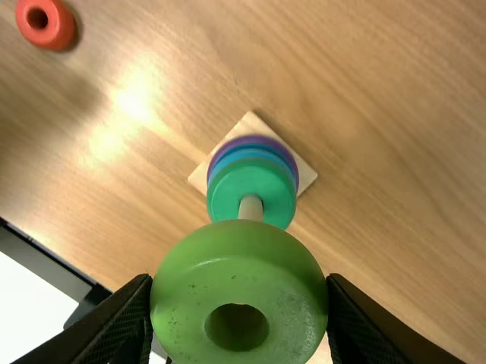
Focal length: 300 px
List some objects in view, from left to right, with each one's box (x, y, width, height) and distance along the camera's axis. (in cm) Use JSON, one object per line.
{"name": "red ring", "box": [15, 0, 60, 50], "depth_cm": 23.7}
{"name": "blue ring", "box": [216, 143, 82, 43], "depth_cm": 21.6}

